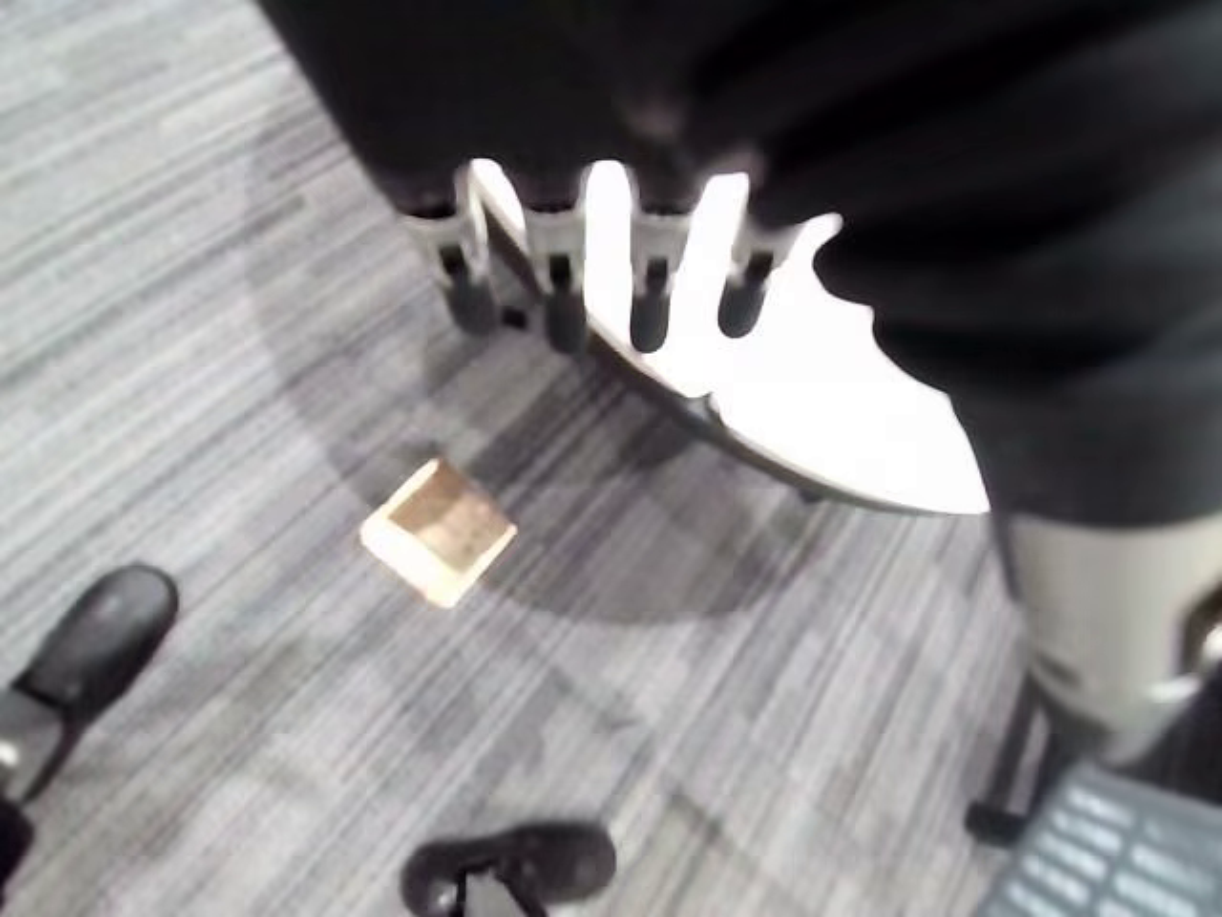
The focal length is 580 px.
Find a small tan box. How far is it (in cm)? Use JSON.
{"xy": [413, 543], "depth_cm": 60.6}
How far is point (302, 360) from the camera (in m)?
0.593
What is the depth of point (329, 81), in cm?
8.6
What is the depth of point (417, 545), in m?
0.607
